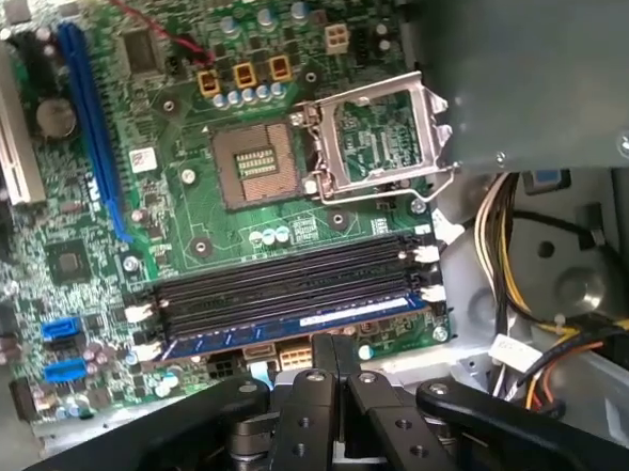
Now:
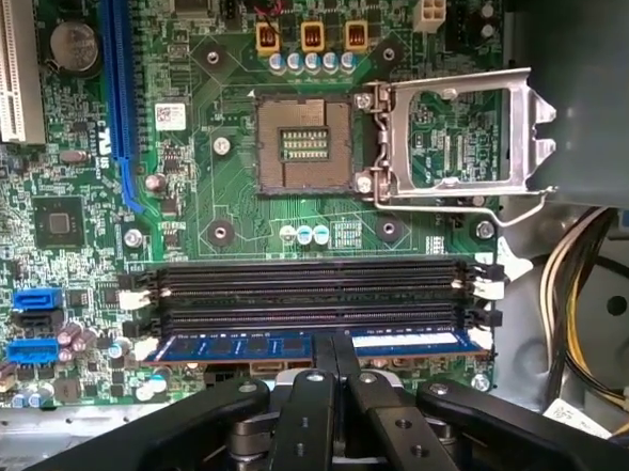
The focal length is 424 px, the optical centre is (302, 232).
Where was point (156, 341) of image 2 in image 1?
[162, 344]
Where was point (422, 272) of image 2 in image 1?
[372, 250]
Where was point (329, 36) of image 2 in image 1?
[261, 71]
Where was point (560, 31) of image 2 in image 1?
[438, 37]
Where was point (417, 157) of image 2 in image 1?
[350, 156]
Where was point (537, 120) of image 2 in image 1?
[434, 111]
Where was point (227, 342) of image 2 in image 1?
[220, 336]
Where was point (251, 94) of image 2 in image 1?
[205, 130]
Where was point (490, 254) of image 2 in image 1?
[427, 225]
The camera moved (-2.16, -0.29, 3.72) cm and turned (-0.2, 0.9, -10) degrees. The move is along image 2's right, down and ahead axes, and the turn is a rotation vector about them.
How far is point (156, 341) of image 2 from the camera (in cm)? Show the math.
In image 1: (162, 344)
Lens distortion: small
Without the rotation = (162, 344) rotated by (0.2, -0.9, 10) degrees = (137, 316)
Parallax in y = 316 − 341 = -25 px
Pixels from centre = 316 − 232 = 84 px
Depth = (focal length × move down − pixels from centre × move ahead) / parallax = (424 × (-0.29) − 84 × 3.72) / (-25) = (-122.96 − 312.48) / (-25) = -435.44 / (-25) = 17.4 cm
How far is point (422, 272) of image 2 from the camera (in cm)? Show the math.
In image 1: (372, 250)
Lens distortion: small
Without the rotation = (372, 250) rotated by (0.2, -0.9, 10) degrees = (361, 260)
Parallax in x = 361 − 422 = -61 px
Pixels from centre = 361 − 302 = 59 px
Depth = (focal length × move right − pixels from centre × move ahead) / parallax = (424 × (-2.16) − 59 × 3.72) / (-61) = (-915.84 − 219.48) / (-61) = -1135.32 / (-61) = 18.6 cm
